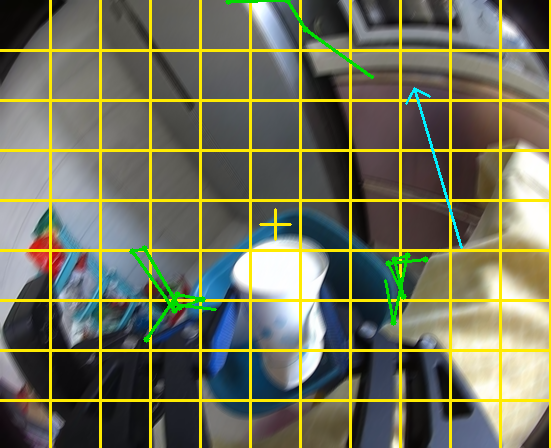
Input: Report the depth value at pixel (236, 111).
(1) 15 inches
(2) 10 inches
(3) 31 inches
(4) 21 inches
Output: 4
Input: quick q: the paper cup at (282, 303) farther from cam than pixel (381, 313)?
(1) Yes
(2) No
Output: 2
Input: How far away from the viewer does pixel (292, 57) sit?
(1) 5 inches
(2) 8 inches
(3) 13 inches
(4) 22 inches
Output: 3
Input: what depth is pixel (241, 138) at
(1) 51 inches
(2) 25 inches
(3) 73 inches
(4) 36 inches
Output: 2
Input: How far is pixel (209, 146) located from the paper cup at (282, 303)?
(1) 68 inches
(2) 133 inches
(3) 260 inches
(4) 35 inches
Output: 4
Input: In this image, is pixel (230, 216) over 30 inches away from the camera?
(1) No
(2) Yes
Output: 2
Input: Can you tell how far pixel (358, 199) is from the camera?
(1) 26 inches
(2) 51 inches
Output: 1
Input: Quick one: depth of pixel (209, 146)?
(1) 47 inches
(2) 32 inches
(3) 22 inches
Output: 2
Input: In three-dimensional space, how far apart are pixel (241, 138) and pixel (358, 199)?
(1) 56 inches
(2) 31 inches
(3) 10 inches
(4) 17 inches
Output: 4
